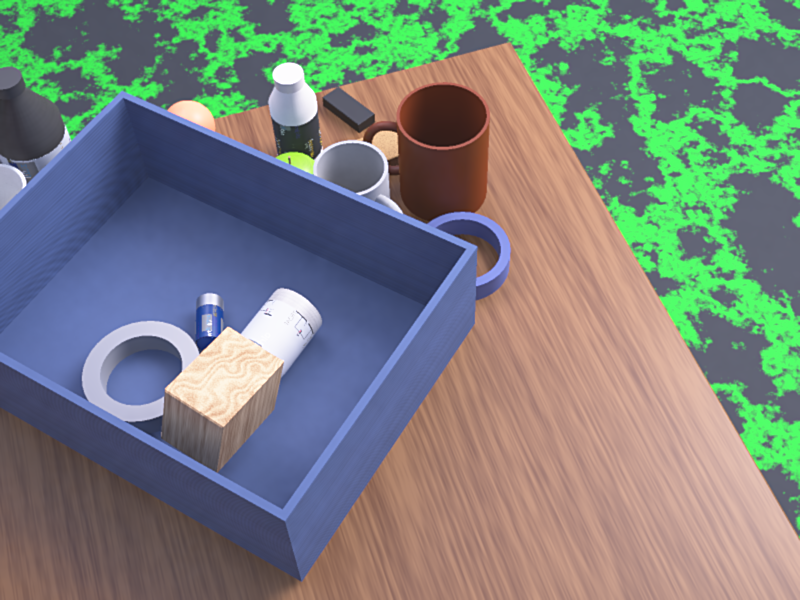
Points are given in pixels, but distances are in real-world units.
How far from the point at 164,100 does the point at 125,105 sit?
113.1cm

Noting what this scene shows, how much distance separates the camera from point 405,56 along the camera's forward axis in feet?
7.471

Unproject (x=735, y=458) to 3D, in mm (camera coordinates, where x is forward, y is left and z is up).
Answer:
(1003, -296, -140)

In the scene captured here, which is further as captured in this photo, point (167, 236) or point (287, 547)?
point (167, 236)

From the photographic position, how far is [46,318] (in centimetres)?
111.4

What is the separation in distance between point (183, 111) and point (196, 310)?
237 millimetres

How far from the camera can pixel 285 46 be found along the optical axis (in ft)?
7.567

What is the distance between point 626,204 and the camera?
80.09 inches

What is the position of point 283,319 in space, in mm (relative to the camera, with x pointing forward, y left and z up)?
(1039, 106, -18)

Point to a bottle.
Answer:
[294,113]

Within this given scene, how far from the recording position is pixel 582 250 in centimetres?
114.4

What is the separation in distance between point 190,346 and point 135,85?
52.18 inches

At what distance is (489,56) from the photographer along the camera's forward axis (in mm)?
1312

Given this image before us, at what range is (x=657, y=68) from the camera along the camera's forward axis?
7.324ft

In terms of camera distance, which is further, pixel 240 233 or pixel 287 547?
pixel 240 233

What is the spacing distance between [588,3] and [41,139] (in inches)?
60.48

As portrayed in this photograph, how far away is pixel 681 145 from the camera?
211.2 cm

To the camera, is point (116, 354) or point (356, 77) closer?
point (116, 354)
